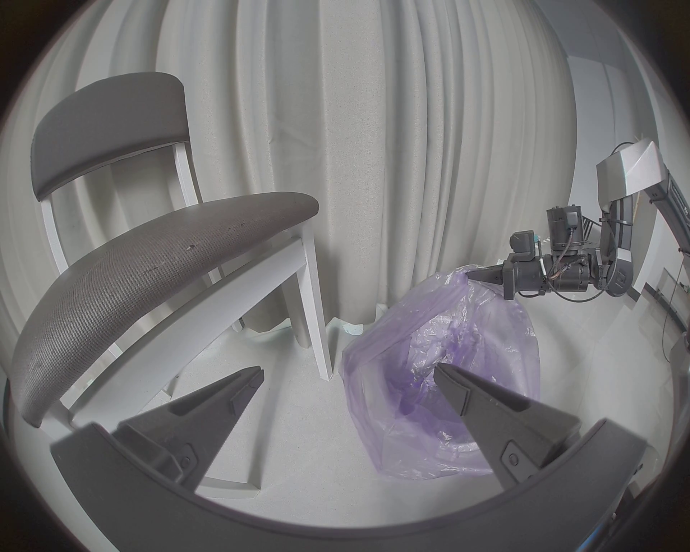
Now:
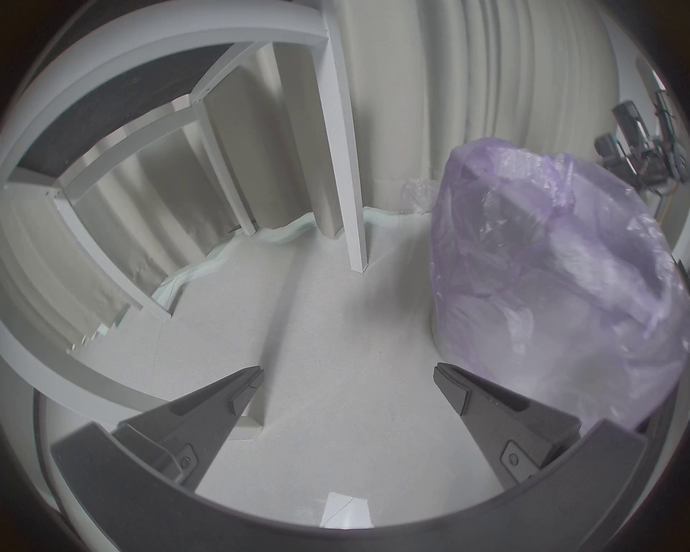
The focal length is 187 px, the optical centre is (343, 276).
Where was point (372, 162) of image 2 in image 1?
[339, 289]
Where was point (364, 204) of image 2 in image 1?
[331, 320]
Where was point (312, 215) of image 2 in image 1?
[289, 321]
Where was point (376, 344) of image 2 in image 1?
[336, 436]
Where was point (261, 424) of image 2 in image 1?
[258, 488]
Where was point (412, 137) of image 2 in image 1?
[370, 276]
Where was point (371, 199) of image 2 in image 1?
[338, 314]
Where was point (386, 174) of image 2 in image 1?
[350, 299]
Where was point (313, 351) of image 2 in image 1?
[293, 440]
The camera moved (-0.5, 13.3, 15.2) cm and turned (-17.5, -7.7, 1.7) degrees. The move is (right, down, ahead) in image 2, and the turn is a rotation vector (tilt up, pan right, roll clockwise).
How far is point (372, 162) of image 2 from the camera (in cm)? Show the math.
Match in image 1: (339, 289)
Lens distortion: too large to triangulate
Depth by eye: about 38.6 cm
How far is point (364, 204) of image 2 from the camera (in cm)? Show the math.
Match in image 1: (331, 320)
Lens distortion: small
With the camera's turn undone = (331, 320) rotated by (17.5, 7.7, -1.7) degrees = (357, 262)
Parallax in y = 262 - 204 = 58 px
Pixels from centre = 262 - 276 = -14 px
Depth = (focal length * move down - pixels from centre * move ahead) / parallax = (187 * 13.3 - (-14) * 15.2) / 58 = (2487.1 - (-212.8)) / 58 = 2699.9 / 58 = 46.6 cm
